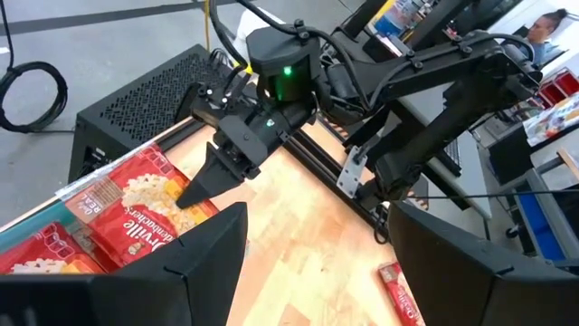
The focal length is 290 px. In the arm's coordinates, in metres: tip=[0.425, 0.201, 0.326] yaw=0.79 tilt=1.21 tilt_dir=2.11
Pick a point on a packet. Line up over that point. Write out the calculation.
Packet: at (131, 214)
Spot straight below the gripper: below the picture
Gap right in the picture ≈ -0.062 m
Gap up in the picture ≈ 0.136 m
Picture right, in the arm's axes = (cos(yaw), sin(yaw)) = (cos(0.79), sin(0.79)) = (0.704, 0.710)
Picture up, in the arm's axes = (-sin(yaw), cos(yaw)) = (-0.710, 0.704)
Move = gap right × picture right + gap up × picture up = -0.062 × (0.704, 0.710) + 0.136 × (-0.710, 0.704) = (-0.140, 0.052) m
New position = tip + move = (0.425, 0.201) + (-0.140, 0.052) = (0.285, 0.253) m
Distance to move = √((-0.140)² + 0.052²) = 0.149 m
Lined up before moving (within 0.02 m)? 0.149 ≥ 0.02, so no
